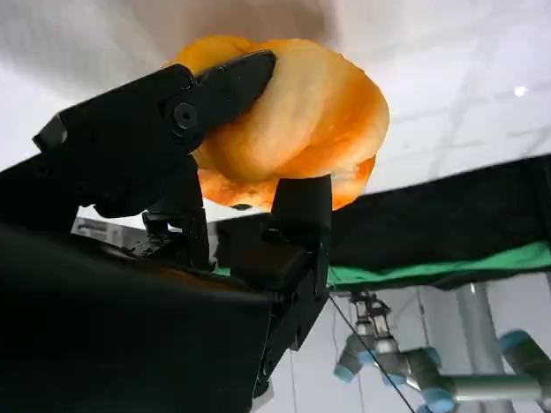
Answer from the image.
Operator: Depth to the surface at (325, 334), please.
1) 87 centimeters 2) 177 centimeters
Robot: 2
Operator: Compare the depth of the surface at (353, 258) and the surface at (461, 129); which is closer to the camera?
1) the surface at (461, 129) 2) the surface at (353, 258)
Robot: 1
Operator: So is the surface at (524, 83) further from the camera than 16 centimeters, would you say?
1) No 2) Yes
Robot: 2
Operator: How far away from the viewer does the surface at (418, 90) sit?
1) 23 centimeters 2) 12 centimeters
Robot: 1
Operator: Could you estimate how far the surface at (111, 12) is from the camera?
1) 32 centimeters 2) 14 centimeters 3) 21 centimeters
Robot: 2
